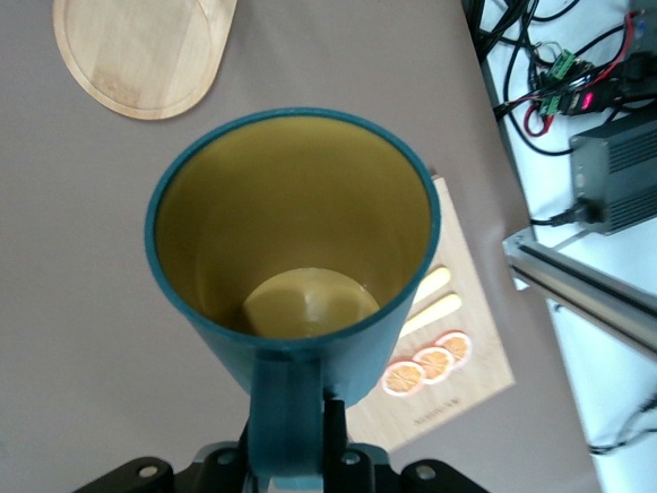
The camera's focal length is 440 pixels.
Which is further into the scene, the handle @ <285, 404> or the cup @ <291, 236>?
Farther: the cup
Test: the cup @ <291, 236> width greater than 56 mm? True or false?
true
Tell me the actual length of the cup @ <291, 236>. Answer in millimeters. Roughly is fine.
Looks like 99 mm.
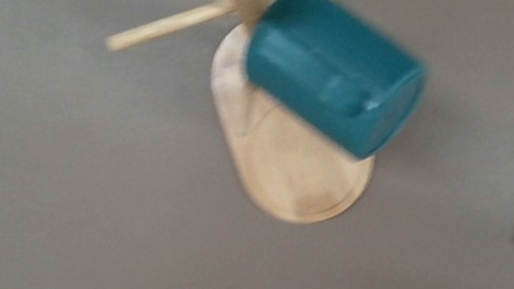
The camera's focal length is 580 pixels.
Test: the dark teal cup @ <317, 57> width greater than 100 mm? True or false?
false
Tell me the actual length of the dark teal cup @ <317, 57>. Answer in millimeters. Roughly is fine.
Looks like 113 mm.
